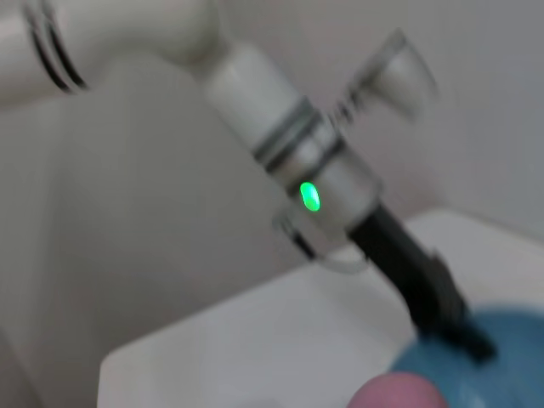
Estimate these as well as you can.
the surface at [446, 95] distance from the surface at [401, 168]:
0.198 m
distance between the surface at [120, 127] and the surface at [88, 115]:
0.072 m
viewer distance to the surface at [446, 95]:
0.724 m
